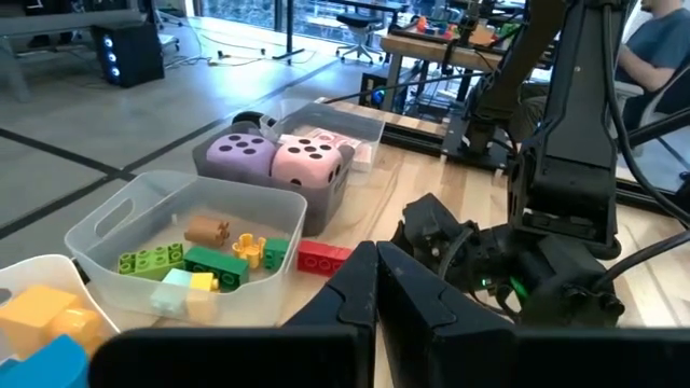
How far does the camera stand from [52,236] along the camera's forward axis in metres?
1.572

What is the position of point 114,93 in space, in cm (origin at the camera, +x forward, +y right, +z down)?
(306.4, -206.0, -92.5)

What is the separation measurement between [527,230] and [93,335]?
35.3cm

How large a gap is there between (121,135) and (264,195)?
2.563 meters

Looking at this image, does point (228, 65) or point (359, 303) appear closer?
point (359, 303)

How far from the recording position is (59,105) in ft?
8.956

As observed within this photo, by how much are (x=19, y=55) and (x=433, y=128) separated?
381.5 cm

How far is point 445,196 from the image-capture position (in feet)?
1.926

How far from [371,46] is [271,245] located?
4.720 metres

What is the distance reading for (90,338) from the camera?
0.266 m

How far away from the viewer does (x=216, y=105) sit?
10.100 ft

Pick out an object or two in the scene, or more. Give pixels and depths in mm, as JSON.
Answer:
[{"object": "pink soft die", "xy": [311, 162], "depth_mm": 467}, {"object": "dark tray", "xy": [322, 199], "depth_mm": 447}, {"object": "purple soft die", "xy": [239, 156], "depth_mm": 456}]

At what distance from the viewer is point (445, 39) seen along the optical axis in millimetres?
1809

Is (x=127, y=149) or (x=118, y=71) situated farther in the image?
(x=118, y=71)

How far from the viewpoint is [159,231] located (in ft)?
1.400

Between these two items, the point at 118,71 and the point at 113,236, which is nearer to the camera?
the point at 113,236

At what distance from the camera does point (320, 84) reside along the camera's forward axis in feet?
12.441

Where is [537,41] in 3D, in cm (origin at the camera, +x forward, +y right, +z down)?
(46.0, 25.3, -20.8)
